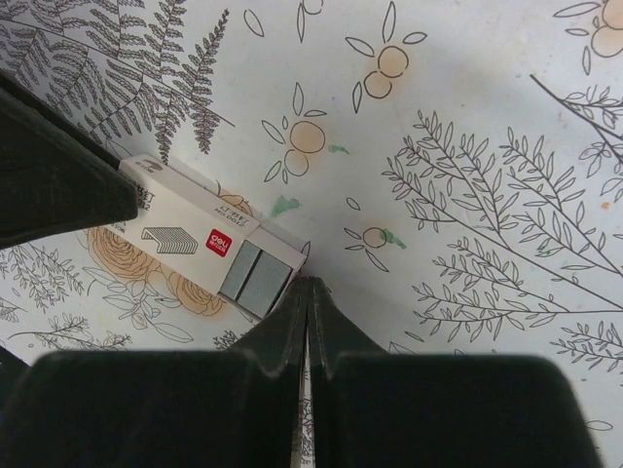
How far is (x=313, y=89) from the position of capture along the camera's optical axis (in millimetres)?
128

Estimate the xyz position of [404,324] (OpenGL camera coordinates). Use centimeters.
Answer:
(3.6, -3.3, -14.7)

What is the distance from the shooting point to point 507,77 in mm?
112

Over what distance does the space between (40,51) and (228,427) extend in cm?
18.2

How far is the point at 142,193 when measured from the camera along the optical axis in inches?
5.52

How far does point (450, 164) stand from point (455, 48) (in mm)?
35

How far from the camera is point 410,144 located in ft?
0.412

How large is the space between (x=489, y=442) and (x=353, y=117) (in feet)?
0.371

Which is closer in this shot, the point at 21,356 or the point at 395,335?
the point at 395,335

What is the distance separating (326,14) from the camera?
120mm

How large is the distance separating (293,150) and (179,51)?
0.054 m

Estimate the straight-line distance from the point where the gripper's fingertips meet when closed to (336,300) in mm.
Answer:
13

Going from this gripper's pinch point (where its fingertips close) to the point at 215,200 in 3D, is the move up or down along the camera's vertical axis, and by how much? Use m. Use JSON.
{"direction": "up", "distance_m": 0.034}

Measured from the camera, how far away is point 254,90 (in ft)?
0.439

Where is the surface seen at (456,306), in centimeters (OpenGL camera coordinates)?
(5.3, -2.5, -13.9)

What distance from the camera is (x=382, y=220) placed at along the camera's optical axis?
0.448 feet

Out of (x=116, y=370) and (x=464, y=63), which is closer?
(x=116, y=370)

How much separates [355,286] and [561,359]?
7.7cm

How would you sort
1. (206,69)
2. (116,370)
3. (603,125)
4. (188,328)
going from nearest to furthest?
1. (116,370)
2. (603,125)
3. (206,69)
4. (188,328)

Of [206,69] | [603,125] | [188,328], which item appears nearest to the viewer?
[603,125]

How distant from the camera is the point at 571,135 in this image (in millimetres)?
113

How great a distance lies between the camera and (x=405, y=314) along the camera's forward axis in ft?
0.478

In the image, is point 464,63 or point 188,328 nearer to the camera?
point 464,63

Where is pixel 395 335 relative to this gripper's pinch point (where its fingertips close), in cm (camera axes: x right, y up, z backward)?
(3.4, -1.9, -0.1)

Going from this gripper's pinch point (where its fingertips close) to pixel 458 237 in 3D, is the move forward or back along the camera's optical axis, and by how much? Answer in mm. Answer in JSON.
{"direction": "back", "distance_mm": 18}

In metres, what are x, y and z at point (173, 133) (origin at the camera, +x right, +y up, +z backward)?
(-0.053, 0.041, -0.147)

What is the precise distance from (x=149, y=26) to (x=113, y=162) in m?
0.050
